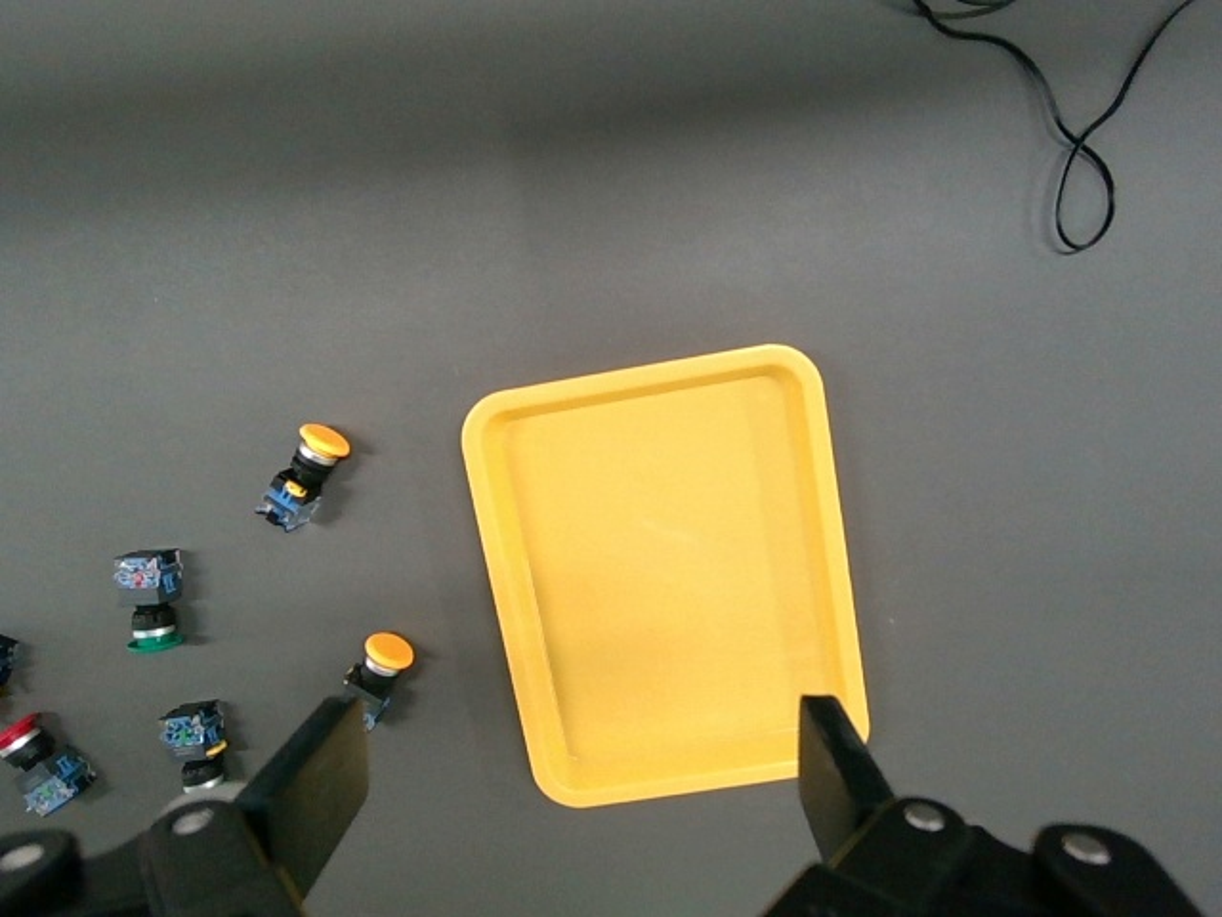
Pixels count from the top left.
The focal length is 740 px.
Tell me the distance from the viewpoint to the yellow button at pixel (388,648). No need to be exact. 586 mm.
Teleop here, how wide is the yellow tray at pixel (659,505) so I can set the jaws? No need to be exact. 263 mm.
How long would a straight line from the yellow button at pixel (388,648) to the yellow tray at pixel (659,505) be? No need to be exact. 244 mm.
